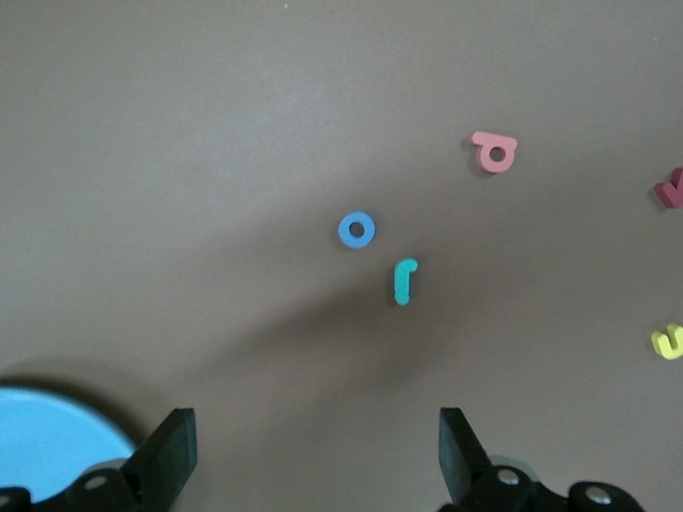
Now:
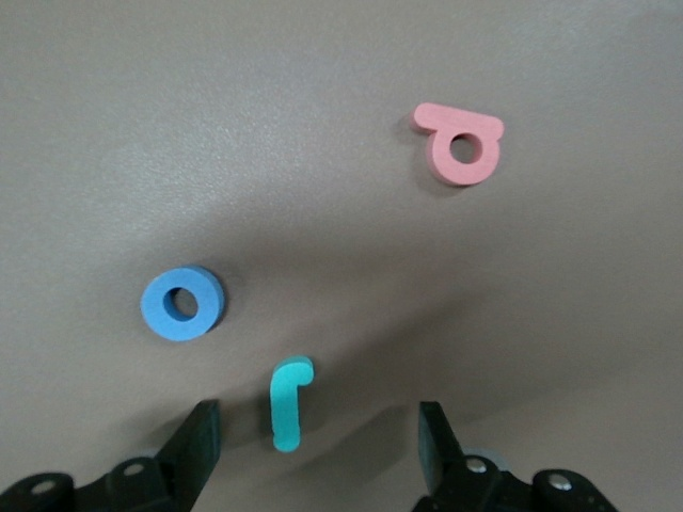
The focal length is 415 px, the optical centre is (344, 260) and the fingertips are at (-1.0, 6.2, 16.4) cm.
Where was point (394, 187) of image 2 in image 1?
[459, 173]
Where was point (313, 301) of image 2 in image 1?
[418, 229]
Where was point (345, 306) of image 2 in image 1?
[433, 231]
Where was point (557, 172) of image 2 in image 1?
[545, 165]
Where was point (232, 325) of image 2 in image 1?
[379, 240]
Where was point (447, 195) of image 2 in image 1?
[487, 177]
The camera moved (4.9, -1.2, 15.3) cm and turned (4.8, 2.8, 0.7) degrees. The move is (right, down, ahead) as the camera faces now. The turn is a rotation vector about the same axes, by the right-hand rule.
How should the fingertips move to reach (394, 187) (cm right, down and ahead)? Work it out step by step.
Match in image 1: (459, 173)
Lens distortion: small
Without the rotation = (459, 173) rotated by (-4.8, -2.8, -0.7) degrees = (435, 208)
Disparity in x = 435 − 394 = 41 px
Pixels from centre = 435 − 344 = 91 px
Depth = (focal length × move right − pixels from centre × move ahead) ÷ disparity = (415 × 4.9 − 91 × 15.3) ÷ 41 = (2033.5 − 1392.3) ÷ 41 = 641.2 ÷ 41 = 15.6 cm
Right of the camera = (x − centre x) × depth ÷ focal length = (394 − 344) × 15.6 ÷ 415 = 1.9 cm
Down from the camera = (y − centre y) × depth ÷ focal length = (187 − 260) × 15.6 ÷ 415 = -2.7 cm
From the fingertips = (right, down, depth) − fingertips = (1.9, -2.7, 15.6) − (-1.0, 6.2, 16.4) = (2.9, -8.9, -0.8) cm
Between the fingers? no
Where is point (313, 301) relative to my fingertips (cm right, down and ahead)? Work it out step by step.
Match in image 1: (418, 229)
Lens distortion: small
Without the rotation = (418, 229) rotated by (-4.8, -2.8, -0.7) degrees = (397, 263)
Disparity in x = 397 − 313 = 84 px
Pixels from centre = 397 − 344 = 53 px
Depth = (focal length × move right − pixels from centre × move ahead) ÷ disparity = (415 × 4.9 − 53 × 15.3) ÷ 84 = (2033.5 − 810.9) ÷ 84 = 1222.6 ÷ 84 = 14.6 cm
Right of the camera = (x − centre x) × depth ÷ focal length = (313 − 344) × 14.6 ÷ 415 = -1.1 cm
Down from the camera = (y − centre y) × depth ÷ focal length = (301 − 260) × 14.6 ÷ 415 = 1.4 cm
From the fingertips = (right, down, depth) − fingertips = (-1.1, 1.4, 14.6) − (-1.0, 6.2, 16.4) = (-0.1, -4.8, -1.8) cm
Between the fingers? no
